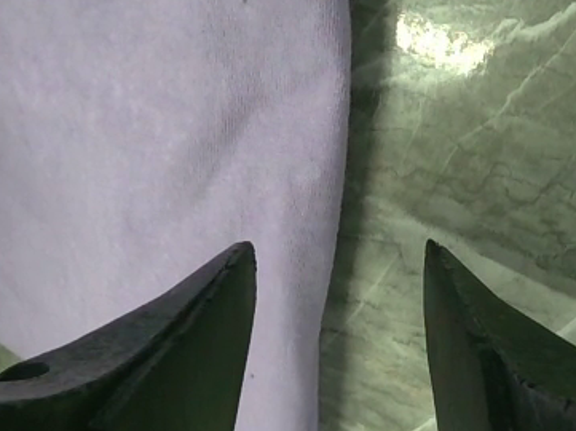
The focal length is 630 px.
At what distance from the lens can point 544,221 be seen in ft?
0.453

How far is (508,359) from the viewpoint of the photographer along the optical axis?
78mm

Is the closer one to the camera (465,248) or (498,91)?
(498,91)

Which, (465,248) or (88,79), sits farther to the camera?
(88,79)

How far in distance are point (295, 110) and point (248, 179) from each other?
0.028m

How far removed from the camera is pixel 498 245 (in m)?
0.149

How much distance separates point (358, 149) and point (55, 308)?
18.0 cm

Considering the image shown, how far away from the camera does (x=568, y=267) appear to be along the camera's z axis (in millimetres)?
140

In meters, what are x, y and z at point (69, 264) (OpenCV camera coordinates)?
(-0.086, 0.019, 0.260)

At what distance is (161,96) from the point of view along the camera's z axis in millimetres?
175

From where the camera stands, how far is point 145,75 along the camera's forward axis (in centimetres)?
17.6

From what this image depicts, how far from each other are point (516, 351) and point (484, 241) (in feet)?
0.236

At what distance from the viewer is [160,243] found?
0.209 m

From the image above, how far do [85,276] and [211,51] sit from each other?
0.134 metres

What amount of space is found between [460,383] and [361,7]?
0.294 feet

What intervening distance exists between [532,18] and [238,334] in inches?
3.47

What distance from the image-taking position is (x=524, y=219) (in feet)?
0.463

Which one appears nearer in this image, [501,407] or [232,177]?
[501,407]

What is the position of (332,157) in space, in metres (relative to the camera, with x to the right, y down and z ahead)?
(0.011, -0.014, 0.153)

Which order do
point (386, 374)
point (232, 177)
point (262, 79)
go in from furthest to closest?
point (386, 374), point (232, 177), point (262, 79)

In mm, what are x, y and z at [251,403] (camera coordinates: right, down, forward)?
(-11, 61, 210)

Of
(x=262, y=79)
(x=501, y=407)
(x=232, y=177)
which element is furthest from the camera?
(x=232, y=177)

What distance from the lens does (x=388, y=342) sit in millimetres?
188
